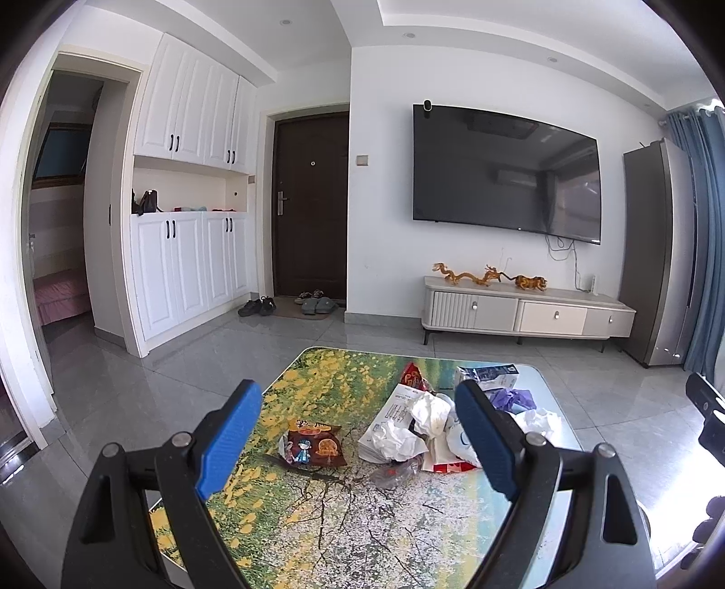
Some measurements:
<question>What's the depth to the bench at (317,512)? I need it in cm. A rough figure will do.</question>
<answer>25 centimeters</answer>
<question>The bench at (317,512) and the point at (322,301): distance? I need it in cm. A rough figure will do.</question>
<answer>222 centimeters</answer>
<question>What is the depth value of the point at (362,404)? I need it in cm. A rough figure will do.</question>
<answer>47 centimeters</answer>
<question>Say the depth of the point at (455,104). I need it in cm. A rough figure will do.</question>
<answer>158 centimeters</answer>
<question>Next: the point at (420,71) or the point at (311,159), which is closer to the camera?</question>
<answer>The point at (420,71)</answer>
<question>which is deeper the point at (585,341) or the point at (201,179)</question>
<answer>The point at (201,179)</answer>
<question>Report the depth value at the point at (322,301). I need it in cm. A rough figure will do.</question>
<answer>244 centimeters</answer>
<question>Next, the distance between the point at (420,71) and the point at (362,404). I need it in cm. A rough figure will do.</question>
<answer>230 centimeters</answer>
